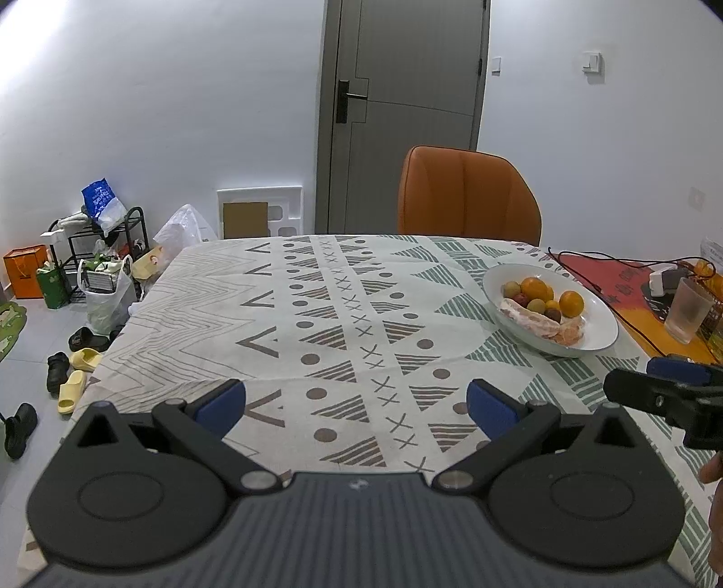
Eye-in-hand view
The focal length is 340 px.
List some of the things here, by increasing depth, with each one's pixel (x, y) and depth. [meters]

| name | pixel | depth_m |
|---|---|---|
| white bowl | [601, 331] | 0.360 |
| orange fruit | [571, 303] | 0.405 |
| orange fruit | [534, 288] | 0.419 |
| brown leather chair | [443, 191] | 0.838 |
| yellow slipper | [86, 359] | 1.166 |
| black shoe | [84, 338] | 1.253 |
| white plastic bag | [105, 312] | 1.318 |
| blue plastic package | [101, 204] | 1.334 |
| white plastic bag | [186, 227] | 1.458 |
| black metal rack | [135, 216] | 1.519 |

